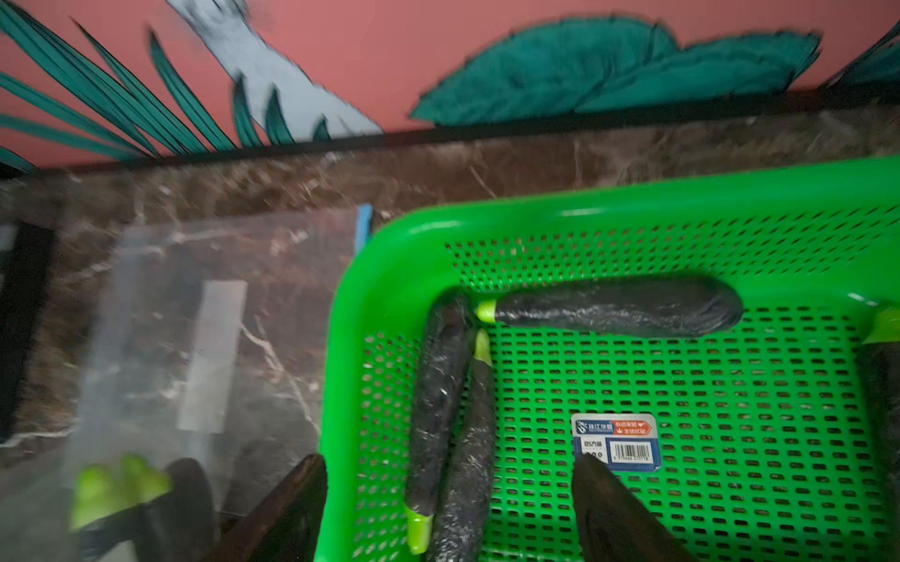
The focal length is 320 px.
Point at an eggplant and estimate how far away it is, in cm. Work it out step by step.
Pixel: (642, 307)
Opposite edges: (610, 279), (610, 334)
Size in the image = 334 - 279 = 55 px
Real size ≈ 3.6 cm
Distance from the camera = focal length × real size / size in the image = 320 × 3.6 / 55 = 20.9 cm
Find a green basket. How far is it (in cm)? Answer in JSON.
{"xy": [764, 486], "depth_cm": 19.9}
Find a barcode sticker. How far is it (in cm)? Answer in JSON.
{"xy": [620, 438], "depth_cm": 22.2}
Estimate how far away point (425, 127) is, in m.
0.340
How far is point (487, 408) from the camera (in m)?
0.219
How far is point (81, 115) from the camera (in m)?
0.359
